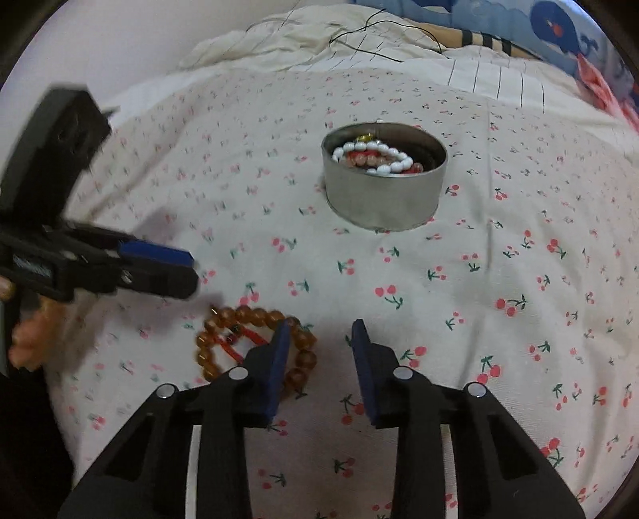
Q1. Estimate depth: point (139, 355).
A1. 12.9 cm

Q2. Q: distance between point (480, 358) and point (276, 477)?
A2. 11.9 cm

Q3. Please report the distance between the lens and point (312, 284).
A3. 15.3 cm

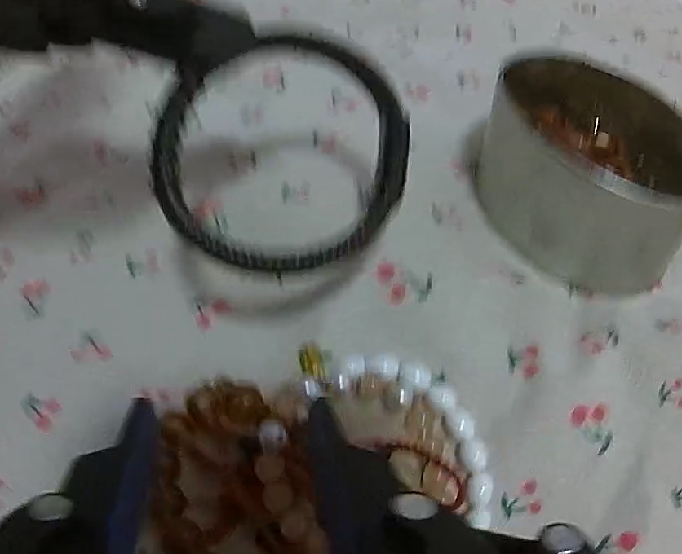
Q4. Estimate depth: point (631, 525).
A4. 12.0 cm

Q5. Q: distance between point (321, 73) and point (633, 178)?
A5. 16.3 cm

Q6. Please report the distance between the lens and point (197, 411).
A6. 14.5 cm

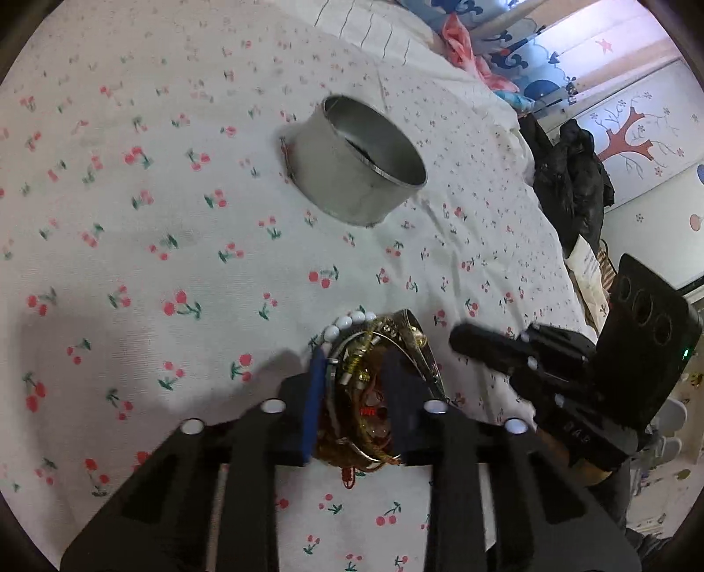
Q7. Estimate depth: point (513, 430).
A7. 6.2 cm

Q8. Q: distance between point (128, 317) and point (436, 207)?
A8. 27.6 cm

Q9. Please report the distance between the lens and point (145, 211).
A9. 10.2 cm

